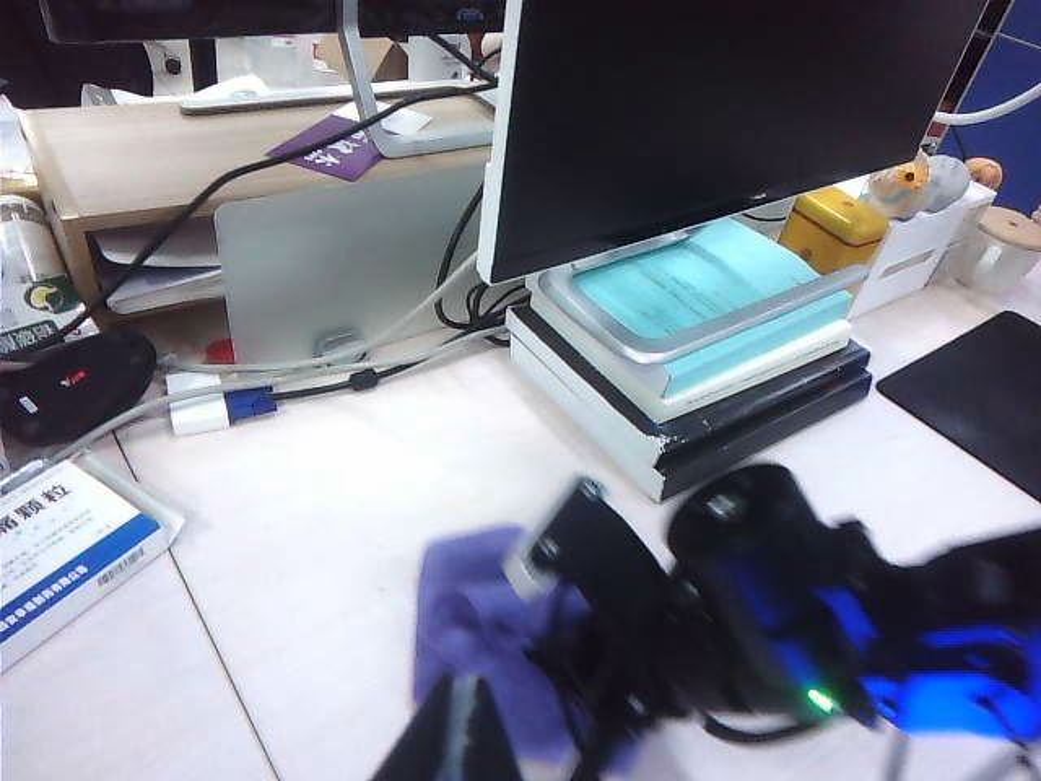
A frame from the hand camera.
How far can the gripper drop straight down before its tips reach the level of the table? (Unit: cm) 33.5 cm.
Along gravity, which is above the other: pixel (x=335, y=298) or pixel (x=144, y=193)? Pixel (x=144, y=193).
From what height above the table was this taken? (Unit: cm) 42.6 cm.
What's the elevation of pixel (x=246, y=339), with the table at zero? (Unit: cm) 4.4 cm.
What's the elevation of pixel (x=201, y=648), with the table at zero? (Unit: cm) 0.0 cm.
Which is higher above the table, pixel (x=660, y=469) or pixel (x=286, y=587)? Pixel (x=660, y=469).
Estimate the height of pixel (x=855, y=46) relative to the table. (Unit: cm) 29.9 cm.
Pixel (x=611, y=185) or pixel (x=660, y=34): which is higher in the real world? Pixel (x=660, y=34).
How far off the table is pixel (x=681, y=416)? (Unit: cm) 4.9 cm.
